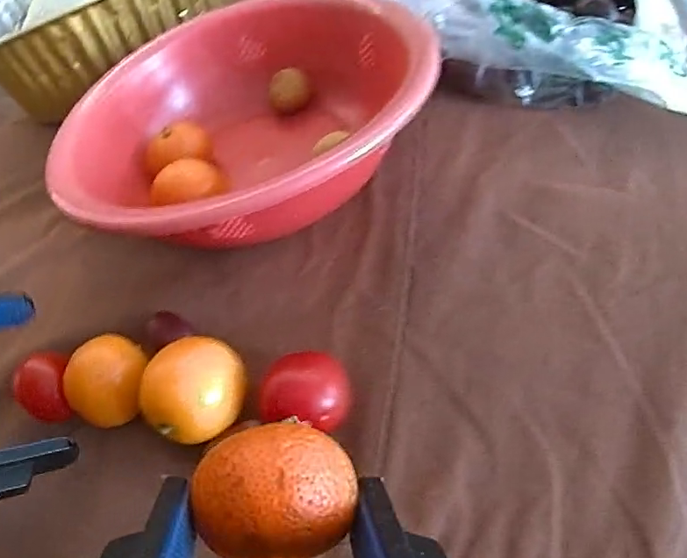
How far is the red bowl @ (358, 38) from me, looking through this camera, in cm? 28 cm.
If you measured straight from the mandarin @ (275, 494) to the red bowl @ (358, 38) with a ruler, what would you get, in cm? 25 cm.
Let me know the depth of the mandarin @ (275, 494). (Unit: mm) 100 mm.
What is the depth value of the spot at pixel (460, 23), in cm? 24 cm.
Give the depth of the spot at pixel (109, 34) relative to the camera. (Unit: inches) 13 in.
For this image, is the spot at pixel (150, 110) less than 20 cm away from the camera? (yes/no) No.
